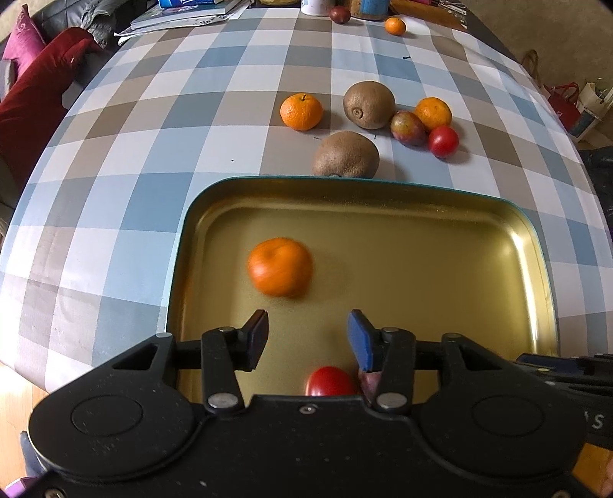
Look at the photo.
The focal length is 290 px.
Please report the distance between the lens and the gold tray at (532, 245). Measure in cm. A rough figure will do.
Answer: approximately 21 centimeters
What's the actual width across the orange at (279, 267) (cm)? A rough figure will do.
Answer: approximately 5 centimeters
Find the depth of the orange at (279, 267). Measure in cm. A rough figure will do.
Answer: approximately 19 centimeters
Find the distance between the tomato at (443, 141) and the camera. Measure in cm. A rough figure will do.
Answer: approximately 25 centimeters
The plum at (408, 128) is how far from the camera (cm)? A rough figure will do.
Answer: approximately 25 centimeters
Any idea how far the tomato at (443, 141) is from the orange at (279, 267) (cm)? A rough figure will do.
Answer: approximately 21 centimeters
